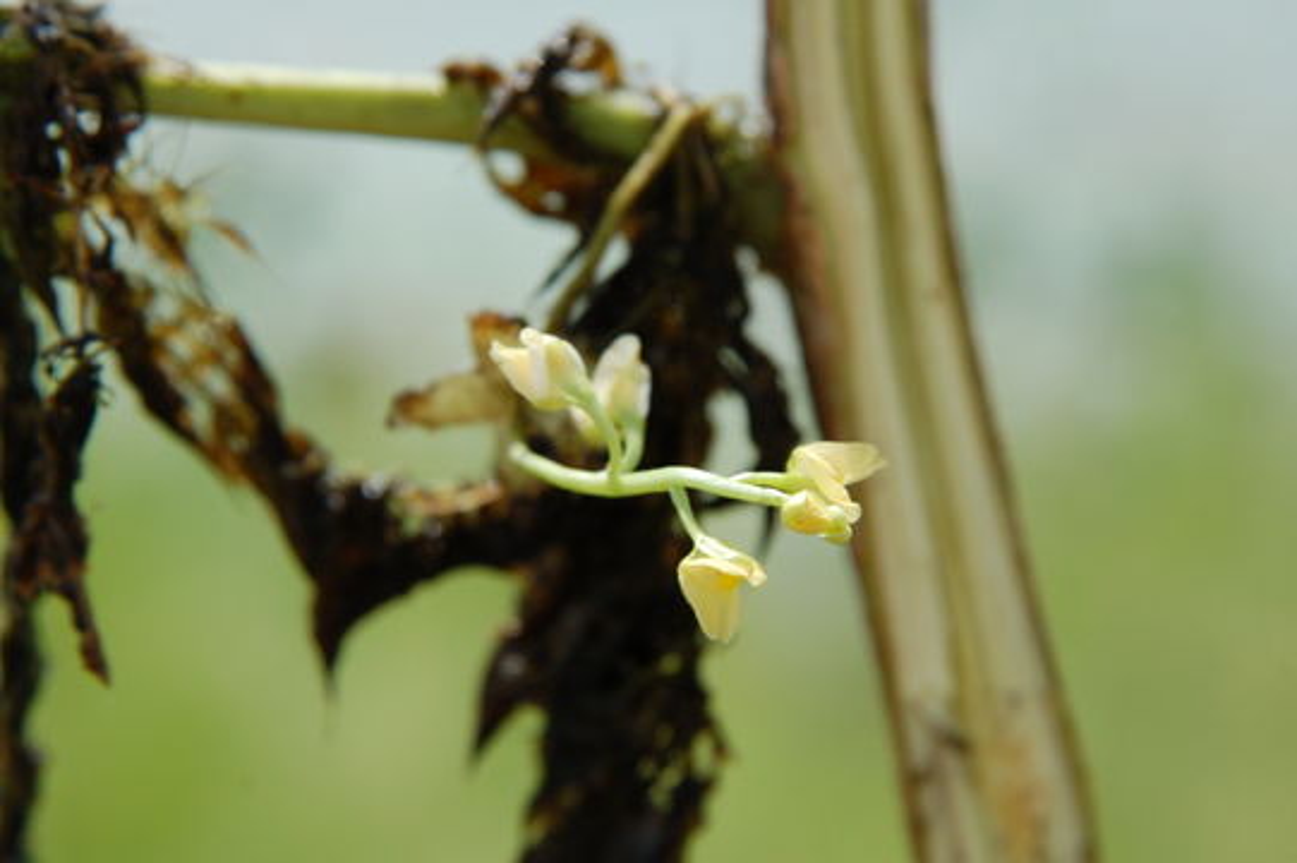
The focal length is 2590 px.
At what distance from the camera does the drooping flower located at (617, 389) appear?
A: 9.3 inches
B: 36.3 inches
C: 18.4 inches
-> A
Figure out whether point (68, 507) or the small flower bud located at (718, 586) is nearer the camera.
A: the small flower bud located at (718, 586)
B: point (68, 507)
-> A
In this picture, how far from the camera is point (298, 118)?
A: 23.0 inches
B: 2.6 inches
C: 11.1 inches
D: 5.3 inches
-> C
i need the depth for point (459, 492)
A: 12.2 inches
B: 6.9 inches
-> A
